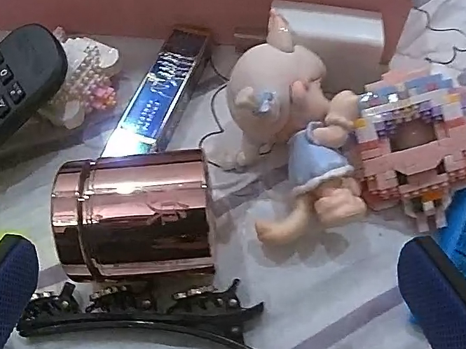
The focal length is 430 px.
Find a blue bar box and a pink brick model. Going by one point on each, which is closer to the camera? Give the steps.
Blue bar box: pixel (165, 87), depth ≈ 19.1 cm
Pink brick model: pixel (417, 143), depth ≈ 15.4 cm
Compare the depths: 15.4 < 19.1
Closer to the camera: pink brick model
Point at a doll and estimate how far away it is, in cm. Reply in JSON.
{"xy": [287, 122], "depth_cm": 15.7}
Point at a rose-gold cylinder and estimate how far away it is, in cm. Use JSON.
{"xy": [133, 213], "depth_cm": 13.3}
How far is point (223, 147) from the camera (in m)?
0.188
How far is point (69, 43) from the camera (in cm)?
19.6
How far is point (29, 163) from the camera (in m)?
0.187
